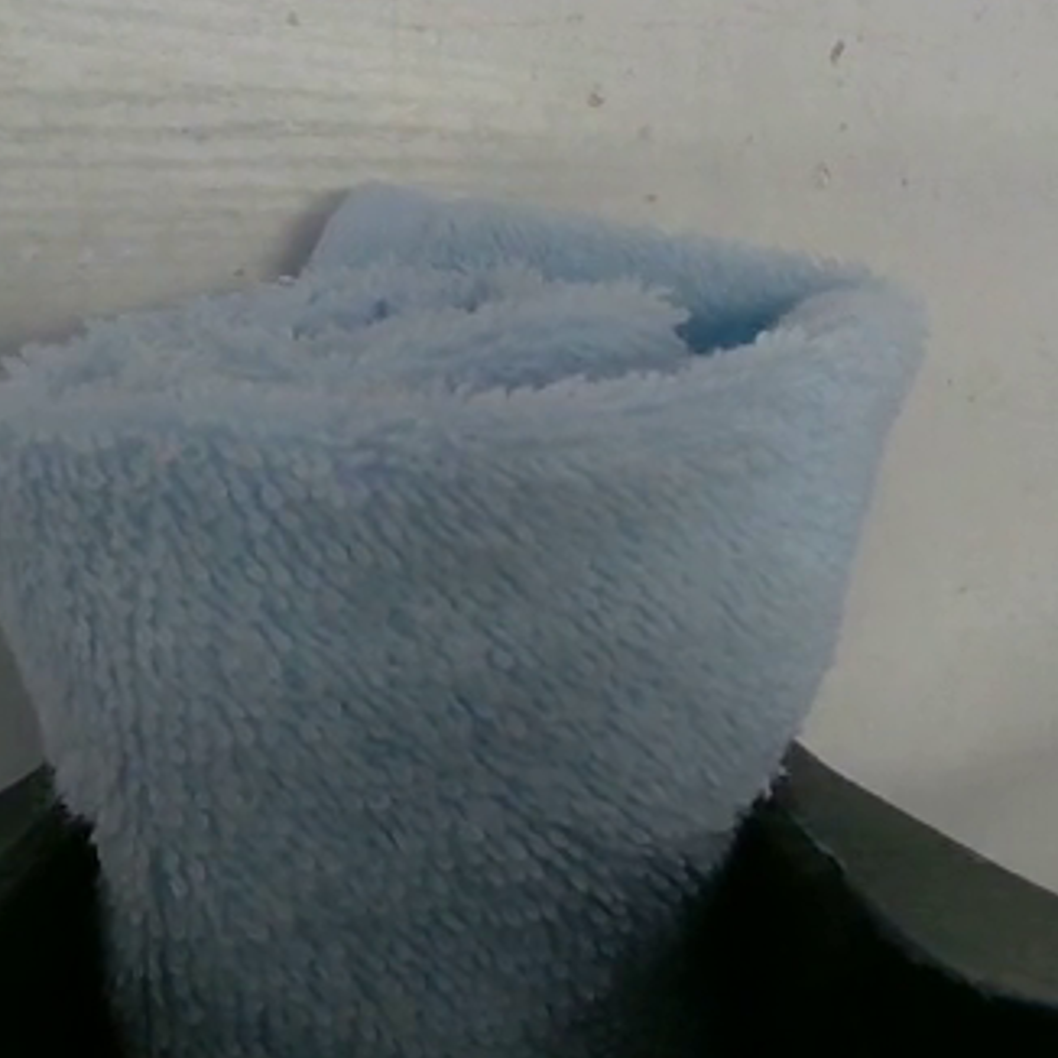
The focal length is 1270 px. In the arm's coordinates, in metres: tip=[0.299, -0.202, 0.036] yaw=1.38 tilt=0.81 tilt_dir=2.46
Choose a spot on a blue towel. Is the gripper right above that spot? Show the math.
Blue towel: pixel (410, 569)
Where the gripper would land: (364, 634)
Offset right in the picture ~ -0.022 m (as if seen from straight overhead; perspective puts the point's pixel right of the landing spot)
Offset up in the picture ~ 0.026 m
Picture right, in the arm's axes = (cos(yaw), sin(yaw)) = (cos(1.38), sin(1.38)) = (0.190, 0.982)
Picture up, in the arm's axes = (-sin(yaw), cos(yaw)) = (-0.982, 0.190)
Move = offset right * picture right + offset up * picture up = -0.022 * (0.190, 0.982) + 0.026 * (-0.982, 0.190) = (-0.030, -0.017) m
Goal = tip + move = (0.299, -0.202) + (-0.030, -0.017) = (0.269, -0.219) m
Distance to move = sqrt((-0.030)**2 + (-0.017)**2) = 0.034 m
Lined up (within 0.02 m)? 0.034 >= 0.02, so no
